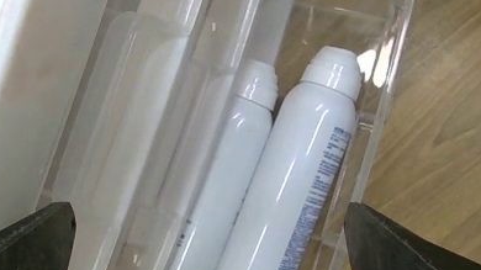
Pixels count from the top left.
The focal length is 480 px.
Going 4 centimeters along the direction the fingers point: short of the white bottle at <315, 126> still?
Yes.
Does the white bottle at <315, 126> lie left or right of the jaws?
right
